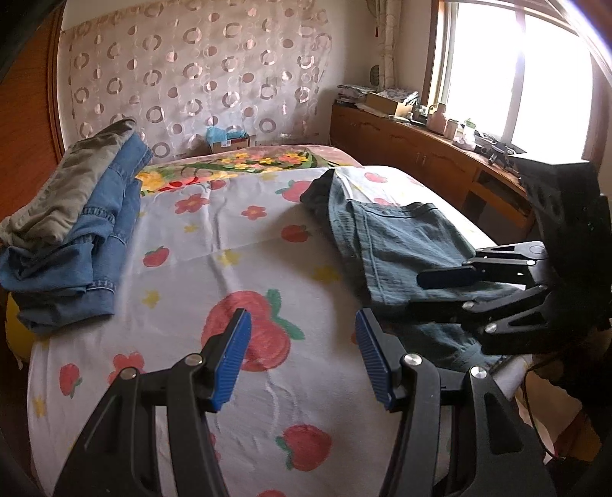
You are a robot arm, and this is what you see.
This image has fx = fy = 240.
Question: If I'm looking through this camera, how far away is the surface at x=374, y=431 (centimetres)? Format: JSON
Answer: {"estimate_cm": 12.3}

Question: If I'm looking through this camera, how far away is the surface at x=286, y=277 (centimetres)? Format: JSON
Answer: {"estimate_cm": 22.7}

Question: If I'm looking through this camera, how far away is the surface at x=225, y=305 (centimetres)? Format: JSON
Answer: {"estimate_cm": 19.6}

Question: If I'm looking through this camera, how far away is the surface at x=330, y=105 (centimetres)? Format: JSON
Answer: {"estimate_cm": 189.2}

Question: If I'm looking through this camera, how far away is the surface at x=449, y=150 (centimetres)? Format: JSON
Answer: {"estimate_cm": 109.5}

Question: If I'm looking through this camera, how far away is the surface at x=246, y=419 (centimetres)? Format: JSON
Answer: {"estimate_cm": 12.7}

